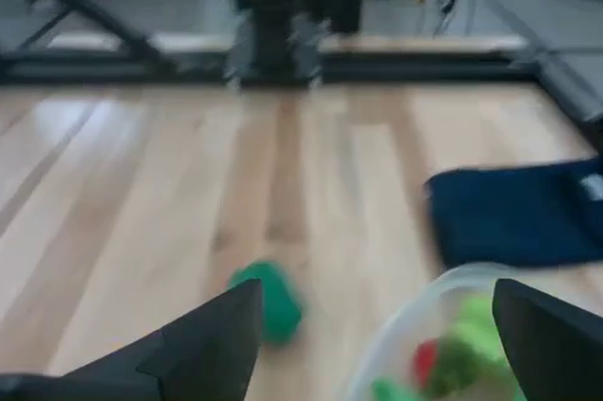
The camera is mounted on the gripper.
> Does the dark blue cloth at column 515, row 217 lie left or right of the jaws? Reply in plain English.
Should be right.
> how far do the fingers have to go forward to get to the dark blue cloth at column 515, row 217
Reply in plain English.
The dark blue cloth at column 515, row 217: 23.7 cm.
